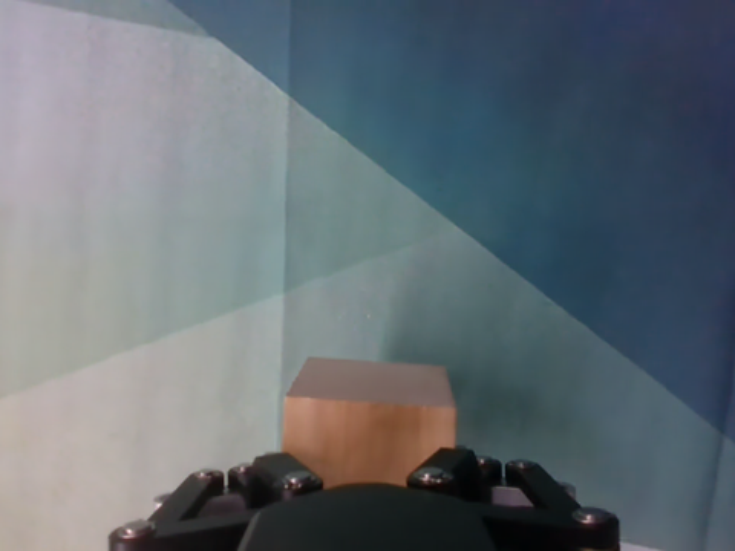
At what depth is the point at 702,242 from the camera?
31.1 centimetres

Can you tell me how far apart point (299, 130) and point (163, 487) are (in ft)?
0.63

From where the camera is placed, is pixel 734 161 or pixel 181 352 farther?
pixel 181 352

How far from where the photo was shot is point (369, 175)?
12.44 inches

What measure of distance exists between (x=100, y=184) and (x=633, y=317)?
0.26 metres

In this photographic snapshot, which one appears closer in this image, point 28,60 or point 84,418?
point 28,60

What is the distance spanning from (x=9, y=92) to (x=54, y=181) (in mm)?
44

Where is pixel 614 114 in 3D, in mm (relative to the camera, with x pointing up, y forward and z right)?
(71, 303, 109)

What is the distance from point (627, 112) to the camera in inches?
11.92

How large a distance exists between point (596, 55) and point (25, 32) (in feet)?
0.84

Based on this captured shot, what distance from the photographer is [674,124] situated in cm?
30.2

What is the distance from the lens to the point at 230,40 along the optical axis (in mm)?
309

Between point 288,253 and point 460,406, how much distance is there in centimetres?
11.0

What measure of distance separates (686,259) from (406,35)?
16.1 centimetres

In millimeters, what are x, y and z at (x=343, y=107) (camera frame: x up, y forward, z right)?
(76, 311, -11)

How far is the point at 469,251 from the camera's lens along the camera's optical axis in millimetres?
319

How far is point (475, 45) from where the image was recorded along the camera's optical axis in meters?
0.30

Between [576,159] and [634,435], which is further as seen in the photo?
[634,435]

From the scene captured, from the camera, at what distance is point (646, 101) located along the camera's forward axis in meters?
0.30

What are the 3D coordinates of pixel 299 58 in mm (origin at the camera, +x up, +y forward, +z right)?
(97, 309, -30)

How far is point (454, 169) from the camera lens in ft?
1.03
